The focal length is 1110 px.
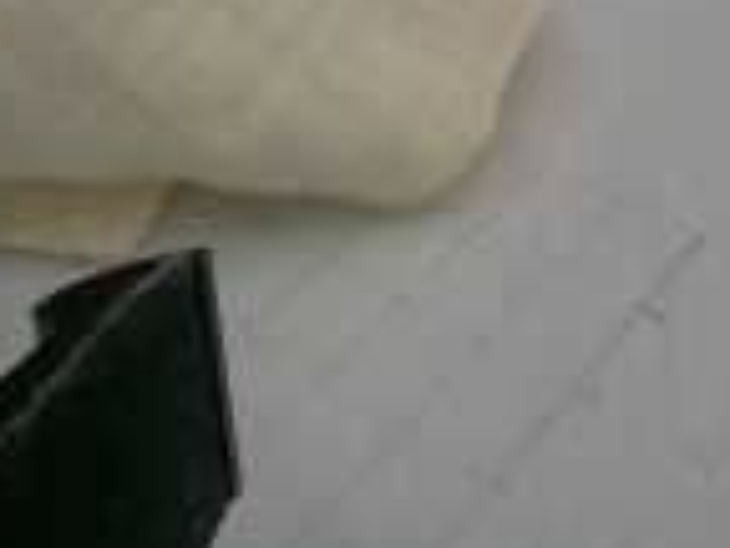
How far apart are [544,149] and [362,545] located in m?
0.102

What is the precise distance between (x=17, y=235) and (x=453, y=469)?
0.102 m

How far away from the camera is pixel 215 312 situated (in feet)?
0.314

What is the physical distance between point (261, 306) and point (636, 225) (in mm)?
77

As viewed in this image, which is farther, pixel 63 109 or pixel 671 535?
pixel 63 109

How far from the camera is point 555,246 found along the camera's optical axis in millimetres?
223

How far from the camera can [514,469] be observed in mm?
188

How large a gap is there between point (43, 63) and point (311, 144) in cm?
4.8

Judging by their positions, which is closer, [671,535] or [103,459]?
[103,459]

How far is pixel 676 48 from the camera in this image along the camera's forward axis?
26.3cm

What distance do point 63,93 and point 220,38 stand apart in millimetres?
28

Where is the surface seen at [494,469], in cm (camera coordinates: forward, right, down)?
(18.9, 2.3, 3.3)

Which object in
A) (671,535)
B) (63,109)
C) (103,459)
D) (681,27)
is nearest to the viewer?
(103,459)

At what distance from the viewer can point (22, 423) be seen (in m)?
0.070

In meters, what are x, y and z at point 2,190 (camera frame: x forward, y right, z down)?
(0.235, -0.069, -0.017)

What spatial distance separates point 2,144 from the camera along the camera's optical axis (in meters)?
0.213

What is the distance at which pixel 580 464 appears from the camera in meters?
0.187

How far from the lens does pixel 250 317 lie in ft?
0.723

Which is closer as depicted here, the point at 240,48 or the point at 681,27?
the point at 240,48

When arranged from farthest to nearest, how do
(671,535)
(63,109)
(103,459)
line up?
(63,109) > (671,535) > (103,459)

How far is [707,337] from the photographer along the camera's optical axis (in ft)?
0.660

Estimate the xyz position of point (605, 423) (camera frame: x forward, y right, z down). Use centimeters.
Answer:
(19.2, 4.3, 2.7)

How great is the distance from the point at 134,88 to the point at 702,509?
122 mm
